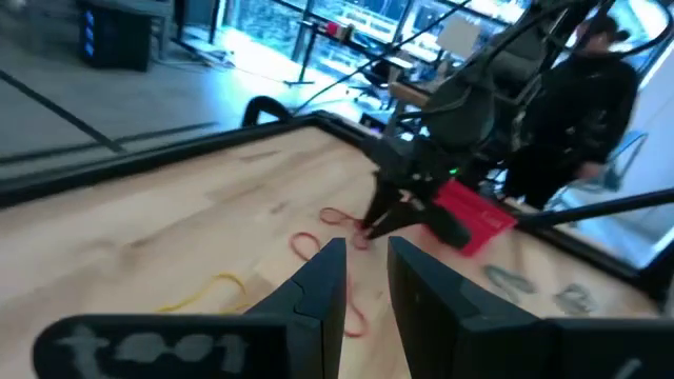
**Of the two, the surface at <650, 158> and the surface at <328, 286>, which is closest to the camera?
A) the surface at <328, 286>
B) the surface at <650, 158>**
A)

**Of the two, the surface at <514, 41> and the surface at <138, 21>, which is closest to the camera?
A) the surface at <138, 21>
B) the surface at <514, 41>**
B)

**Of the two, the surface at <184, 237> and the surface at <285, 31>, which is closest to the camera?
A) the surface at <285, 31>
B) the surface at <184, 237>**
B)

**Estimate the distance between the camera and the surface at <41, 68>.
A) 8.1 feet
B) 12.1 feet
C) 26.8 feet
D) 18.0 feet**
A)

